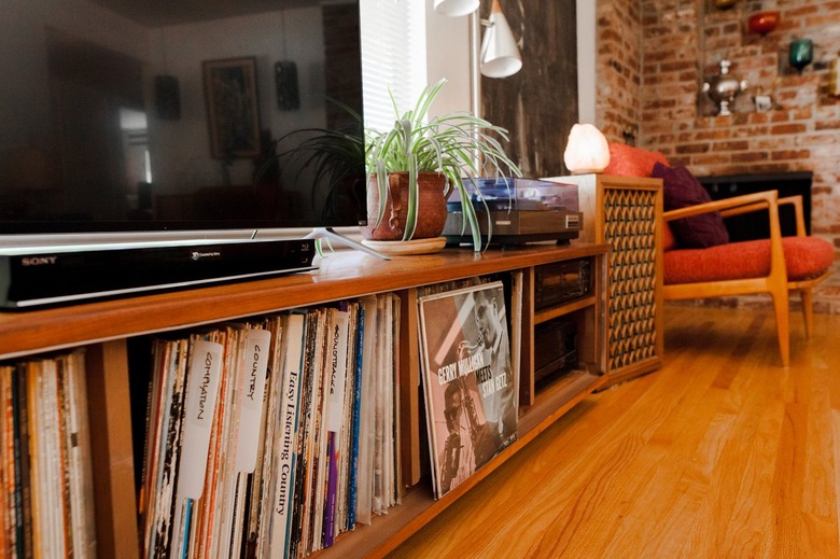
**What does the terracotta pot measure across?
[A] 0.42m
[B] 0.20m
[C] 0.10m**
[B]

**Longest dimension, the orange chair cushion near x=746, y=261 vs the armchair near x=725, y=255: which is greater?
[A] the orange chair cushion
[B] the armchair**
[B]

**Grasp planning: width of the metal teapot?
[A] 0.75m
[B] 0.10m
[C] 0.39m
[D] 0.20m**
[D]

